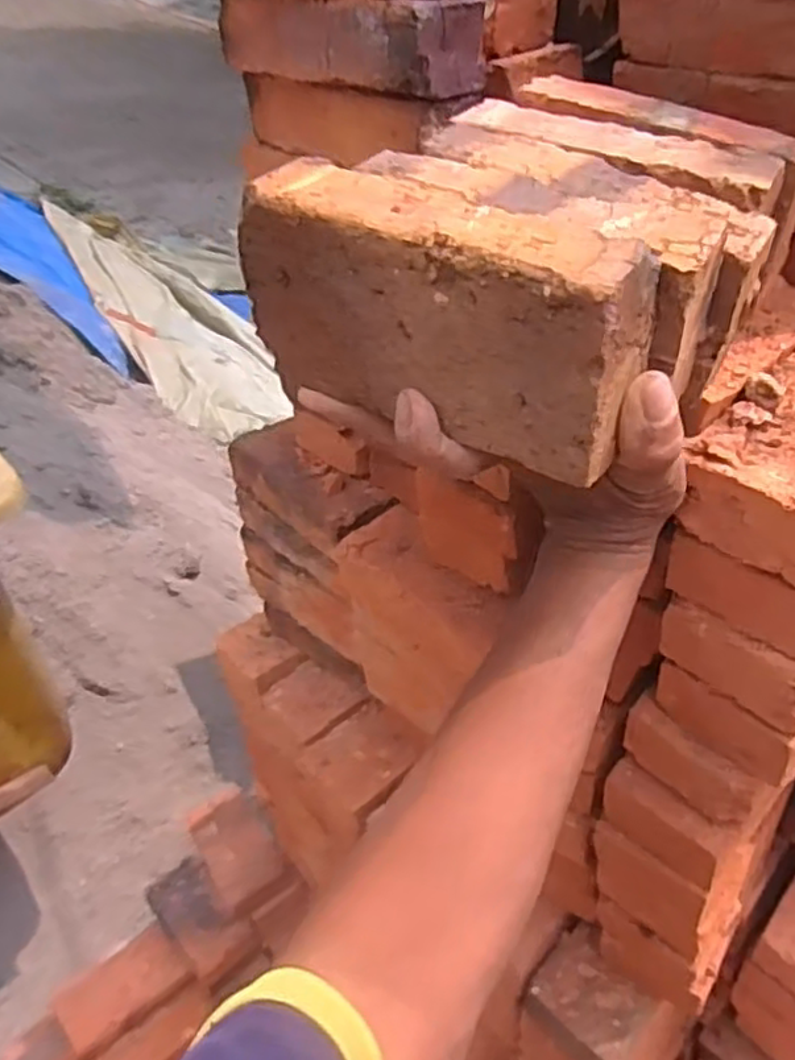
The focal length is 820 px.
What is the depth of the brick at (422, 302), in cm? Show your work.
Endpoints: (239, 239), (647, 368)
True span ≈ 15.9 cm
Apparent span = sqrt((647 - 239)^2 + (368 - 239)^2) = 428 px
Distance = focal length * true span / apparent span = 820 * 15.9 / 428 = 30.5 cm
